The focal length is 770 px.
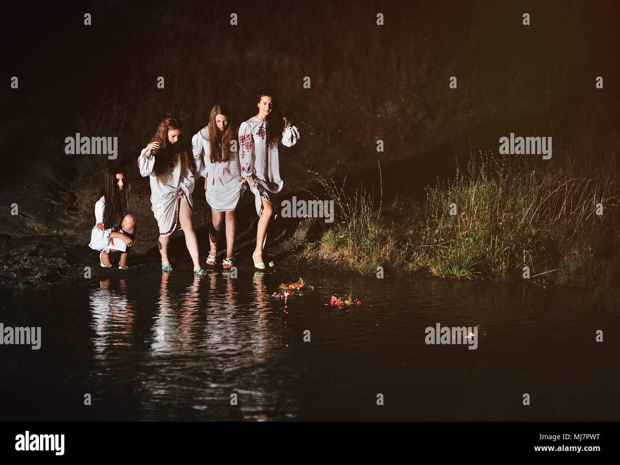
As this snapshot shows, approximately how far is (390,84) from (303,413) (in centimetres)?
1659

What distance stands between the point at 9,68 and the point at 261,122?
13.3 m

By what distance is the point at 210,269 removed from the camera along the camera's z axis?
35.5 ft

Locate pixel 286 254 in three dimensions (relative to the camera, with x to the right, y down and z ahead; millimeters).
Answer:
(-358, 336, 11655)

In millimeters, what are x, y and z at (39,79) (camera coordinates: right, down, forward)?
(-7217, -4080, 20508)

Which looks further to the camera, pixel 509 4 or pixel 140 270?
pixel 509 4

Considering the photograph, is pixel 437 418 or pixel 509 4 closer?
pixel 437 418

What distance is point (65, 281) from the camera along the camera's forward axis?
958 cm

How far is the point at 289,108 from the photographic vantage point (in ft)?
65.2

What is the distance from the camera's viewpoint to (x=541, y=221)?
36.3 ft

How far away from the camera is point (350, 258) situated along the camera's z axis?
11.0 meters

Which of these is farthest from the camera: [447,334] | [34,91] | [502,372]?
[34,91]

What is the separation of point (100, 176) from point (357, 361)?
12282 mm

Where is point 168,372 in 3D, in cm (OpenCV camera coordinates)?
(-105, 104, 571)

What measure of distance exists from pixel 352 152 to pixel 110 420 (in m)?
13.6

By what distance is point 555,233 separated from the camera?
430 inches

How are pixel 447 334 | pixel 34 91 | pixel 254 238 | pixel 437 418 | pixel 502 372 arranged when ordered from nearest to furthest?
pixel 437 418
pixel 502 372
pixel 447 334
pixel 254 238
pixel 34 91

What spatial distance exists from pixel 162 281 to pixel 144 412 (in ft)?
16.1

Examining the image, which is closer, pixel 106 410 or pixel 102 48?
pixel 106 410

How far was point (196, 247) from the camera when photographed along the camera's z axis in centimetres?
1044

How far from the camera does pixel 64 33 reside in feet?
73.1

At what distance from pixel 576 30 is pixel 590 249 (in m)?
13.2

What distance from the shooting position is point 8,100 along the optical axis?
19569 mm
